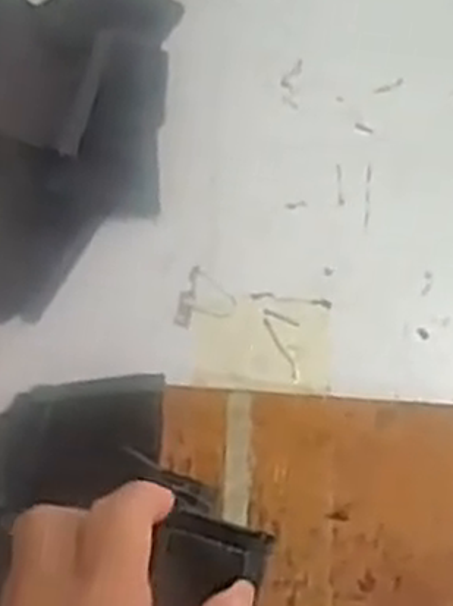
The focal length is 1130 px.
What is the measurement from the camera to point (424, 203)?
46.9 cm

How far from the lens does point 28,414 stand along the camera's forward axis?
443 mm

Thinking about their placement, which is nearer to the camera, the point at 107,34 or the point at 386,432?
the point at 386,432

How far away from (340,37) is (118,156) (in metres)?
0.11

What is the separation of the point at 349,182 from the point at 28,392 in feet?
0.52

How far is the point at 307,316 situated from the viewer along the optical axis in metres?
0.46

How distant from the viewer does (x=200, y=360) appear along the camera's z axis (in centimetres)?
45.1

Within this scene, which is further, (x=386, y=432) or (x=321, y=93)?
(x=321, y=93)

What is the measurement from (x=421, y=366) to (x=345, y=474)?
0.06 metres

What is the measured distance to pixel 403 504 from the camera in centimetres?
42.0

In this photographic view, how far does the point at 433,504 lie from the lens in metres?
0.42

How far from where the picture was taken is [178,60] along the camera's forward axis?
0.49 meters

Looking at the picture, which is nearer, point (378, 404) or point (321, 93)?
point (378, 404)

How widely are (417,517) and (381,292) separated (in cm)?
9.4

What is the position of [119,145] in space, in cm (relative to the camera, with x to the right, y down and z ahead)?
(-4.4, -6.4, 46.9)

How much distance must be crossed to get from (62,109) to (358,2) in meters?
0.14

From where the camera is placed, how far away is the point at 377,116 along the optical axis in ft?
1.58

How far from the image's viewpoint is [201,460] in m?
0.43

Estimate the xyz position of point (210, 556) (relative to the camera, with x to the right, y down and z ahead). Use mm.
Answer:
(-6, 91, 400)

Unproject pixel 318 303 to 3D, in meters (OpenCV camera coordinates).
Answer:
(0.038, 0.000, 0.458)

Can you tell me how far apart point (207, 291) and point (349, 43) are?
12.6 cm
